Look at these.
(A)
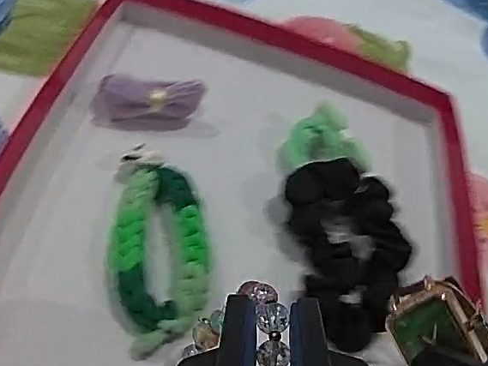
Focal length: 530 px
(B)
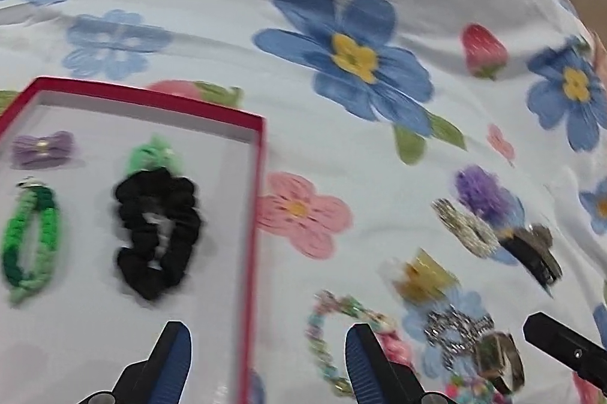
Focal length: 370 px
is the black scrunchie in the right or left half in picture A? Right
